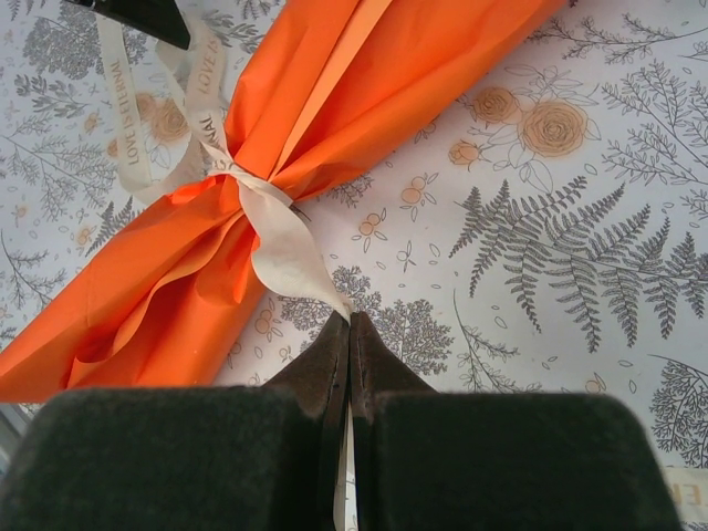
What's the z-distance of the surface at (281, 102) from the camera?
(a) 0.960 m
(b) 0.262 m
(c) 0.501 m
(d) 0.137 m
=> b
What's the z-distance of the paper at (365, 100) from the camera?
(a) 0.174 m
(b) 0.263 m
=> b
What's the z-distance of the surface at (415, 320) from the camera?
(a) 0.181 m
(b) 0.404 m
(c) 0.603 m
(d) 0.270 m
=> d
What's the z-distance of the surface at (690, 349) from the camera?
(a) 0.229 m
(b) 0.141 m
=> a
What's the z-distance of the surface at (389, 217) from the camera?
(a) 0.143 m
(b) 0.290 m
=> b
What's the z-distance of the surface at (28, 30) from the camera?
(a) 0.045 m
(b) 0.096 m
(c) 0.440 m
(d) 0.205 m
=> c
